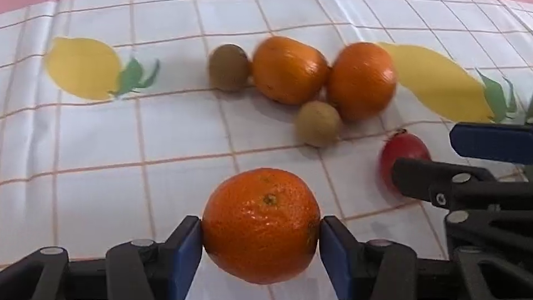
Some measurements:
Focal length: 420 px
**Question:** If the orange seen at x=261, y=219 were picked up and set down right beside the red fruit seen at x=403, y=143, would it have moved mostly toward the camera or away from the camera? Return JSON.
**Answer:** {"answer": "away from the camera"}

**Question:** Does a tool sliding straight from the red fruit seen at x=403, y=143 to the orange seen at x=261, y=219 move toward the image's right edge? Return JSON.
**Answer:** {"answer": "no"}

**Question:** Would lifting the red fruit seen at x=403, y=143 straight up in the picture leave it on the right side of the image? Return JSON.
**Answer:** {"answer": "yes"}

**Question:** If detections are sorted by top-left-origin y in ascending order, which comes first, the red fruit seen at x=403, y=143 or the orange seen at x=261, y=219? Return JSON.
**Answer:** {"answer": "the red fruit"}

